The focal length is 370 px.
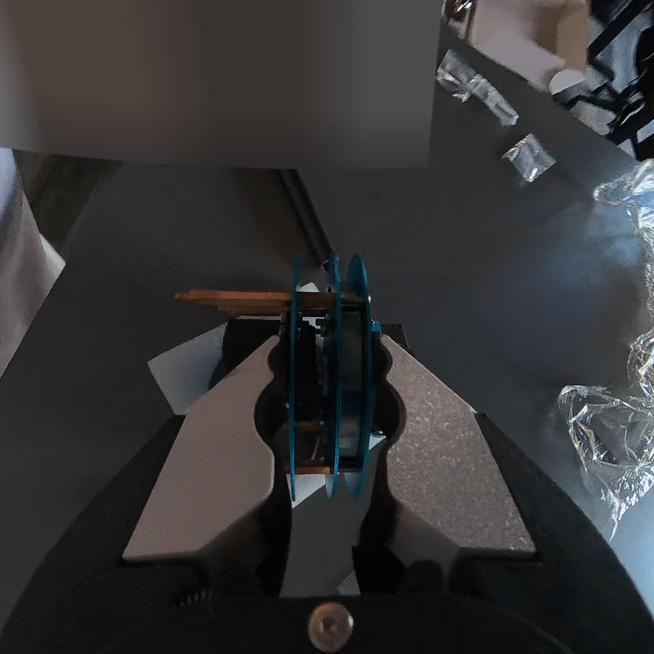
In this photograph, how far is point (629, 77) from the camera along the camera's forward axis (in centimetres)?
310.3

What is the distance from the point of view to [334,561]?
8.50 inches

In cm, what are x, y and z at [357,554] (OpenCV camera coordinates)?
(2.0, 14.8, 22.1)

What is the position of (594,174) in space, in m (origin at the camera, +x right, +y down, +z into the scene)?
(0.305, -0.169, 0.435)

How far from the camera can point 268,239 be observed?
274 millimetres

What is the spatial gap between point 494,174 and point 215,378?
0.331m

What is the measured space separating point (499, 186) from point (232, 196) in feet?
0.852

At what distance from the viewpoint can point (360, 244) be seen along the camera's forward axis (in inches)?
11.78

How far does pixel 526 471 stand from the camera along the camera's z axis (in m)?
0.074

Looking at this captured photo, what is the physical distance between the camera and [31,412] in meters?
0.195

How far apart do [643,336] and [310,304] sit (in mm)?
392

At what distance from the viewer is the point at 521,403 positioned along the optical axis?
0.993 ft

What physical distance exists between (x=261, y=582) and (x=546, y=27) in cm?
165.8

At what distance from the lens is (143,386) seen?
21.6 cm

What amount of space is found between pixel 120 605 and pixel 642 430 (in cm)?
42.5

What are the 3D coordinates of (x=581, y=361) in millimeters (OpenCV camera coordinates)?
(241, 35, 341)

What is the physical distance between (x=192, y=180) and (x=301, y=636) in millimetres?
279

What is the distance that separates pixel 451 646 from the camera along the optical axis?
0.141ft
